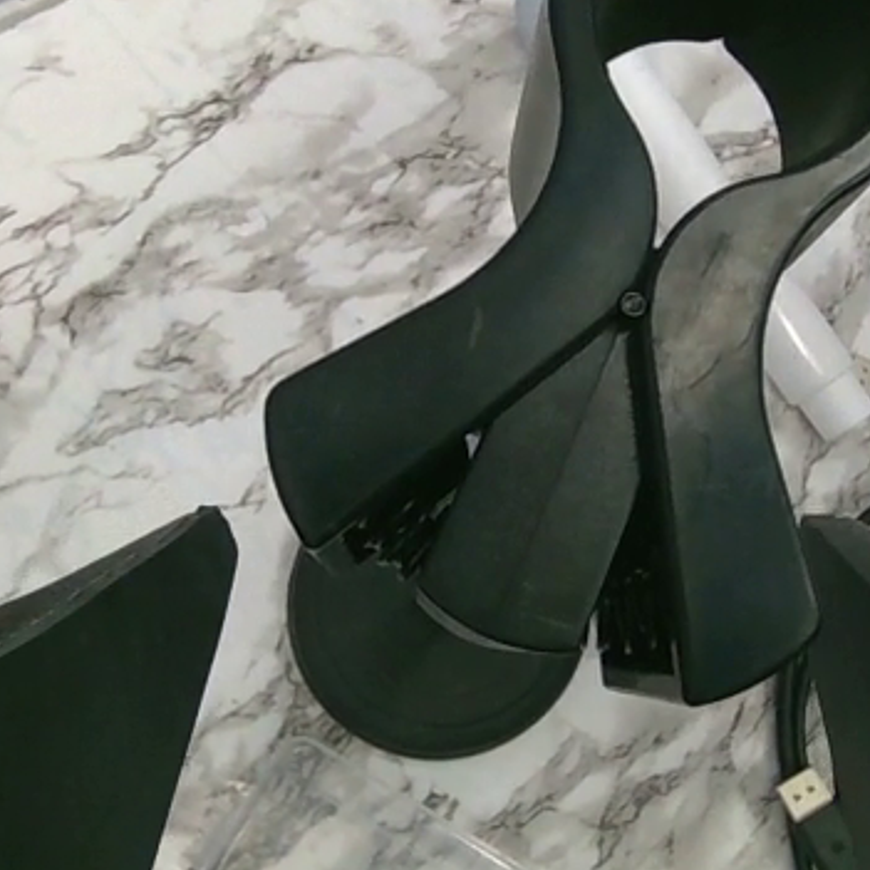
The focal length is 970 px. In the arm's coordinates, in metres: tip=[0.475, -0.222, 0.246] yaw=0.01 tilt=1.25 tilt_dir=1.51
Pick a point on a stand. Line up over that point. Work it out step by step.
Stand: at (581, 459)
Going straight down, the gripper lands at: (520, 543)
Offset right in the image ≈ 0.004 m
Offset up in the image ≈ 0.005 m
Image right, in the arm's axes = (cos(yaw), sin(yaw)) = (cos(0.01), sin(0.01)) = (1.000, 0.010)
Image up, in the arm's axes = (-sin(yaw), cos(yaw)) = (-0.010, 1.000)
Move = offset right × image right + offset up × image up = 0.004 × (1.000, 0.010) + 0.005 × (-0.010, 1.000) = (0.004, 0.005) m
Target = tip + move = (0.475, -0.222) + (0.004, 0.005) = (0.479, -0.217) m
Distance to move = √(0.004² + 0.005²) = 0.006 m
Lined up before moving (within 0.02 m)? 0.006 < 0.02, so yes
